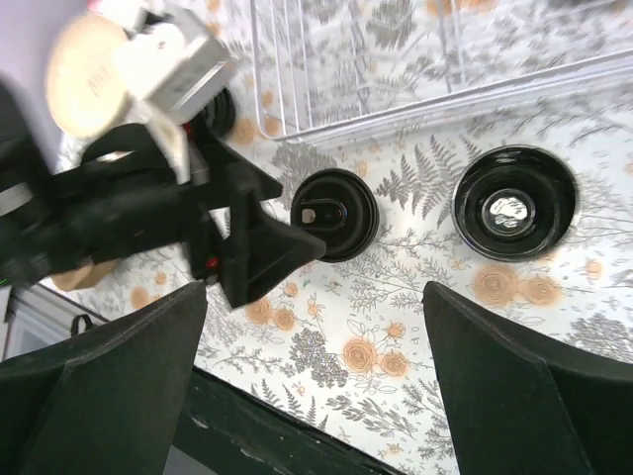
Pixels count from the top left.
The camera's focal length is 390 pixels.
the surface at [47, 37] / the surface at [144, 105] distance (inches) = 26.7
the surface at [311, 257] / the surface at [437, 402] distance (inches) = 10.0
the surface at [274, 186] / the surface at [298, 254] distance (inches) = 3.5
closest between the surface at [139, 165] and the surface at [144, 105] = surface at [144, 105]
